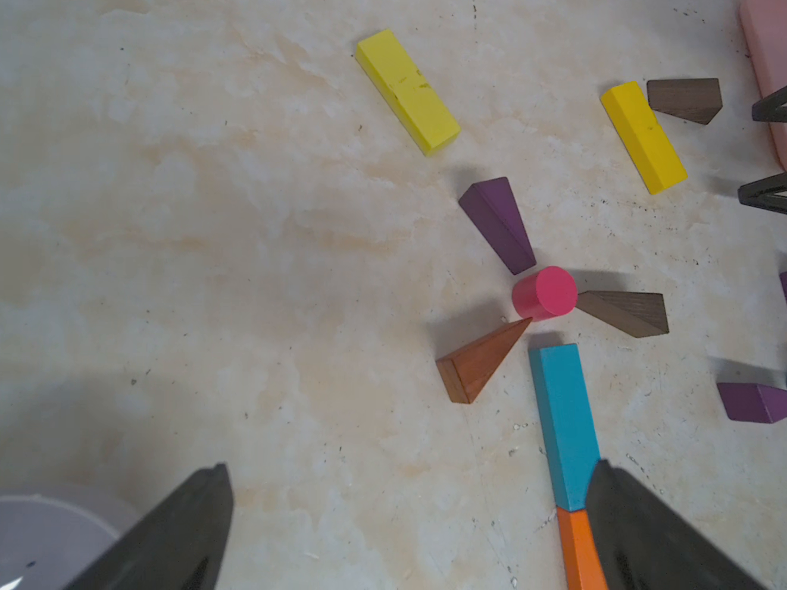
Question: In image coordinates, must the pink cylinder move up or down to reach the yellow bar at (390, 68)?
Answer: up

Question: Horizontally in the photo, is the path from the pink cylinder to the yellow bar to the right or to the left?
Answer: left

Question: If the gripper moves 11 cm forward, will its fingertips overshoot the yellow bar? (yes/no)
Answer: no

